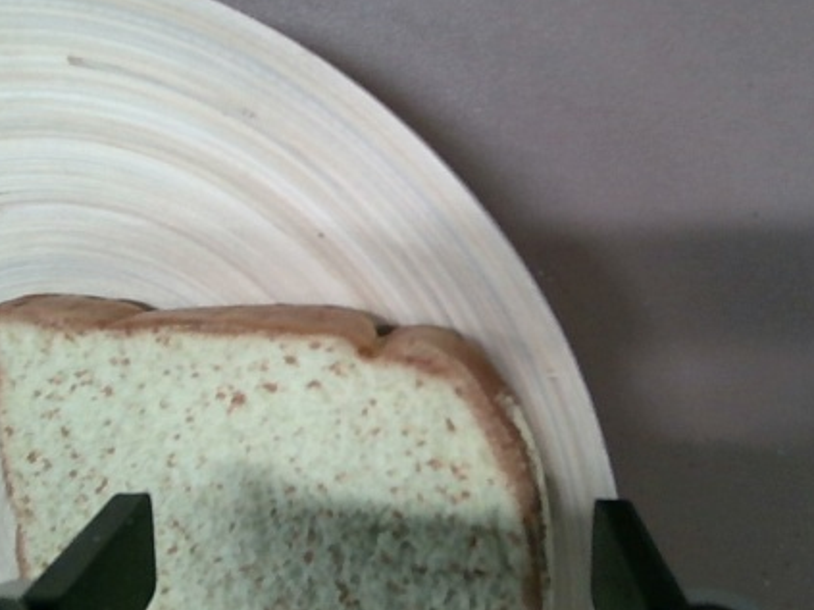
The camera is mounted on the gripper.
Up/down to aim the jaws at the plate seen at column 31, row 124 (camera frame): Up
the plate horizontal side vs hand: Left
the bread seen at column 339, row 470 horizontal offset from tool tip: 0.3 in to the left
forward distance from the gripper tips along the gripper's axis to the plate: 1.3 in
